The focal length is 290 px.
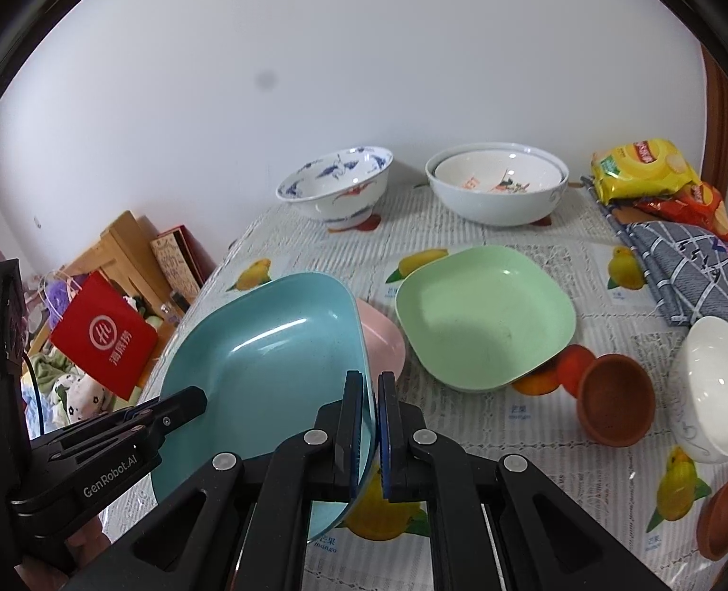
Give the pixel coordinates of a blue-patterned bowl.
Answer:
(337, 184)

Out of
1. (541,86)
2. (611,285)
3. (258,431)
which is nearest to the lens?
(258,431)

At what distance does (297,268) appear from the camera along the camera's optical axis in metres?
0.385

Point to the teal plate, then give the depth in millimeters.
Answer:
[264,362], 166 millimeters

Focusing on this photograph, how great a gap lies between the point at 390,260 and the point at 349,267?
2.02 inches

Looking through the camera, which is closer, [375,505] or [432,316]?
[375,505]

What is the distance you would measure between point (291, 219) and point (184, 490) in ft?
1.625

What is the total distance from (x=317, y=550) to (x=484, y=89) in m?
0.578

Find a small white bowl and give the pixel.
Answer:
(713, 386)

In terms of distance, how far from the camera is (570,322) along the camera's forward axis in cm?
19.3

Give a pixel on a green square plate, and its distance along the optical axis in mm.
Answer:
[484,317], 252 mm

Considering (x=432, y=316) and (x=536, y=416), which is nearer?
(x=536, y=416)

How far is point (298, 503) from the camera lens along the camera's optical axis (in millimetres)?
49

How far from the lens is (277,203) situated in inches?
22.75

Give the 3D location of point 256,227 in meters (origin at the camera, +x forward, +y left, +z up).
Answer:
(0.522, 0.205, 0.131)

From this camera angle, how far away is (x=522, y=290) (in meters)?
0.259

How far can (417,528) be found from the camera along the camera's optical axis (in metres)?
0.146

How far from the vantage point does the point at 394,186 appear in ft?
1.612

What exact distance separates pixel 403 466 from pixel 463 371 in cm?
17.1

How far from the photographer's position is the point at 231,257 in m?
0.472

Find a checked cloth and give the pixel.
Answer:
(682, 266)

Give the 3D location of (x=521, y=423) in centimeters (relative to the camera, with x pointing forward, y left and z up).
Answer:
(17.7, -11.5, -9.3)
